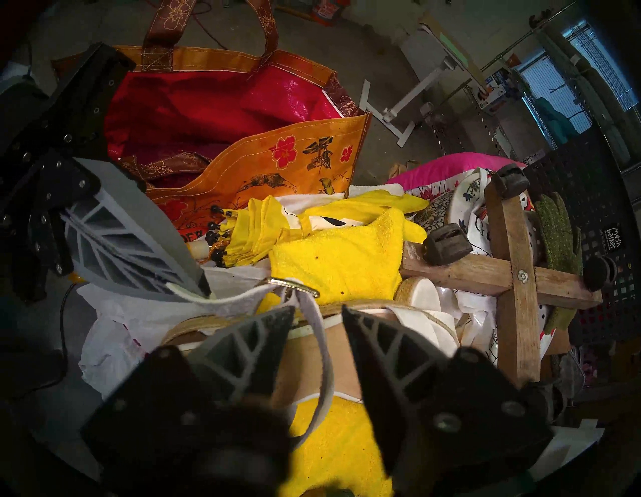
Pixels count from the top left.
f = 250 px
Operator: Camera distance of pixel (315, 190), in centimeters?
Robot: around 35.5cm
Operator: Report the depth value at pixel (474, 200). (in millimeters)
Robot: around 386mm
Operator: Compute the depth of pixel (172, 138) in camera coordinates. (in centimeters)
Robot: around 35.0cm
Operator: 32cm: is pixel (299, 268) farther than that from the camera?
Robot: no
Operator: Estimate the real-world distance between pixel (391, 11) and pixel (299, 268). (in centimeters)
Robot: around 355.1cm
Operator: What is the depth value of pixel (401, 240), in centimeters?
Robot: around 29.5cm
